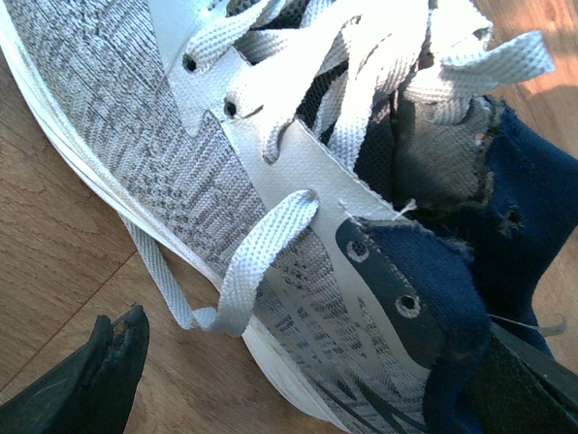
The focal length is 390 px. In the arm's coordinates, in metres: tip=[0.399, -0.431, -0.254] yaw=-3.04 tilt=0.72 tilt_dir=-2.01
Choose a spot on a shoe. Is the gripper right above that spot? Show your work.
Shoe: at (152, 127)
Spot straight below the gripper: (301, 319)
Gap right in the picture ≈ -0.038 m
Gap up in the picture ≈ 0.048 m
Picture right, in the arm's axes = (cos(yaw), sin(yaw)) = (cos(-3.04), sin(-3.04)) = (-0.995, -0.101)
Picture up, in the arm's axes = (-sin(yaw), cos(yaw)) = (0.101, -0.995)
Move = gap right * picture right + gap up * picture up = -0.038 * (-0.995, -0.101) + 0.048 * (0.101, -0.995) = (0.043, -0.044) m
Goal = tip + move = (0.399, -0.431) + (0.043, -0.044) = (0.442, -0.475) m
Distance to move = sqrt(0.043^2 + (-0.044)^2) = 0.062 m
Lined up (within 0.02 m)? 0.062 >= 0.02, so no
